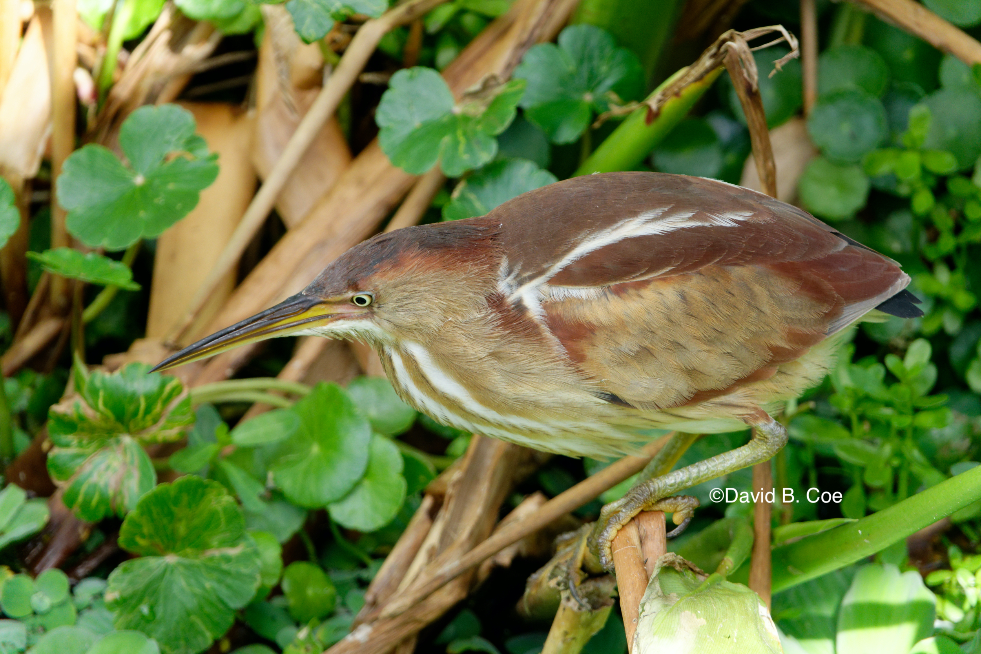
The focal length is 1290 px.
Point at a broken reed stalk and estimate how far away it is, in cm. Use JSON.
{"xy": [768, 184], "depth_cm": 42.2}
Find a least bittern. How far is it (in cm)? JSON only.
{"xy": [598, 320], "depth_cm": 36.5}
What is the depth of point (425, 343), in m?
0.385
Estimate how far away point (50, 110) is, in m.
0.520
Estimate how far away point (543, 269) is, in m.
0.372
